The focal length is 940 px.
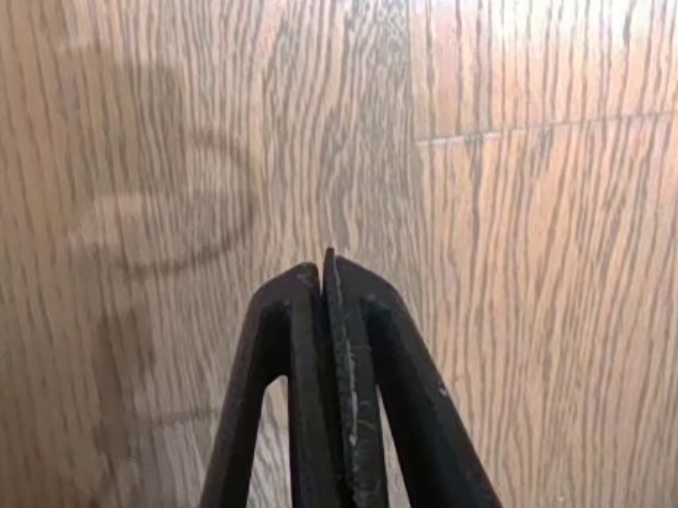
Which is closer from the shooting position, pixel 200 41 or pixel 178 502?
pixel 200 41

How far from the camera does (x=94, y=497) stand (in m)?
0.493

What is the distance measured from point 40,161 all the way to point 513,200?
22.4cm

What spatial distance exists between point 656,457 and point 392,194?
207 millimetres

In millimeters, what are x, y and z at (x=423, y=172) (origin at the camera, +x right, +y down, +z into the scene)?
(37, -38, 451)

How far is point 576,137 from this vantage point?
45.3 centimetres

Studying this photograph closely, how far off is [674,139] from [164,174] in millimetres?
237

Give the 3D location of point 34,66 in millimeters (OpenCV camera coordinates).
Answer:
(-138, -84, 415)

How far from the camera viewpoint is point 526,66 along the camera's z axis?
440mm

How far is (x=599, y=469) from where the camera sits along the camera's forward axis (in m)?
0.513

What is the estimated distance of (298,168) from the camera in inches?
17.48

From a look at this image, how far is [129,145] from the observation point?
43.2 centimetres

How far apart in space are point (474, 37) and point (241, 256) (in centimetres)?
14.6

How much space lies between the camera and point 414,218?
0.459 metres

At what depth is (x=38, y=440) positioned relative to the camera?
18.82 inches

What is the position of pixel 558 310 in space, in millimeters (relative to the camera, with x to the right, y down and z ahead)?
(107, 28, 481)

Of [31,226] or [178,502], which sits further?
[178,502]

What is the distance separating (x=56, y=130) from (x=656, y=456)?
351mm

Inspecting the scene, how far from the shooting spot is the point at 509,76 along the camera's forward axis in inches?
17.34
